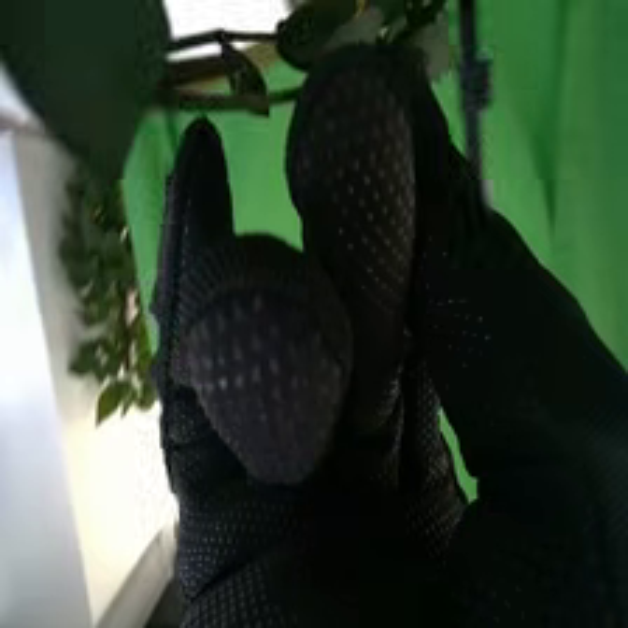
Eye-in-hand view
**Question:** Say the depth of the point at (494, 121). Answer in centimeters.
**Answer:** 99.6

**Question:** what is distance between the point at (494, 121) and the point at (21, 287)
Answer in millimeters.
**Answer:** 3114

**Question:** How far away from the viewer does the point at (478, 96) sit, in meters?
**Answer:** 0.349

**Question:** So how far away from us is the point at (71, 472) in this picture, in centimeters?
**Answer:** 253.6

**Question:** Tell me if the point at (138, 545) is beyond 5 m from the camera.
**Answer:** no

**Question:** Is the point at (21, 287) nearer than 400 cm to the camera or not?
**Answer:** yes

